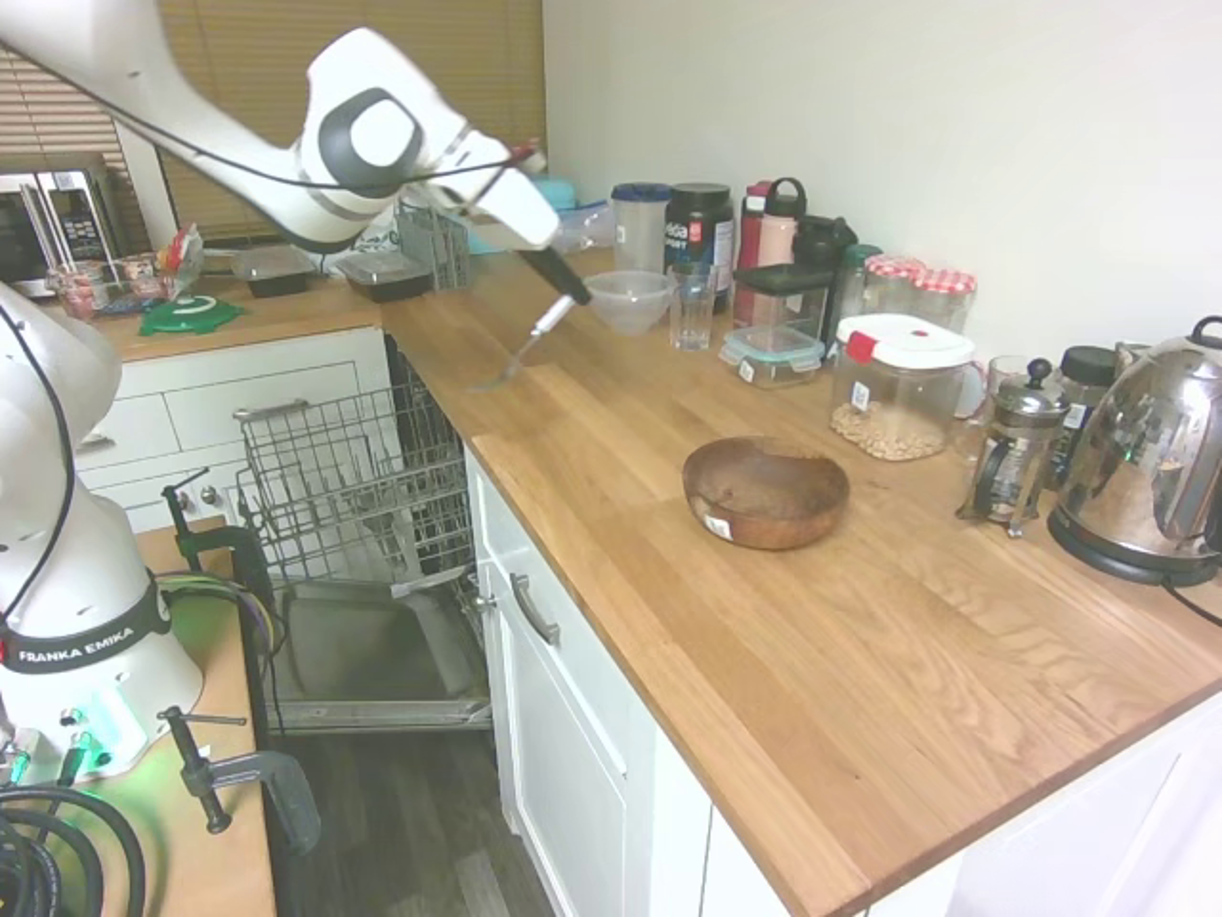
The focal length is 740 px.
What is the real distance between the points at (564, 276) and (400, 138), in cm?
24.0
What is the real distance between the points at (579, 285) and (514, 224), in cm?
15.0
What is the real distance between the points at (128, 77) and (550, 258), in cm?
40.6
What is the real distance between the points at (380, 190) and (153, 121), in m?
0.189
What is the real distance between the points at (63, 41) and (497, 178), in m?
0.344
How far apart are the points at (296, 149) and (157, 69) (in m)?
0.120
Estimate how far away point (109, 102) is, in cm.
61.6
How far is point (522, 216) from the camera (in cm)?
72.9
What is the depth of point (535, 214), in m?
0.733
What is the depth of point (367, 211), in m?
0.705
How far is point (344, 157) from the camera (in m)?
0.647
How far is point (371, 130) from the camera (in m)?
0.650
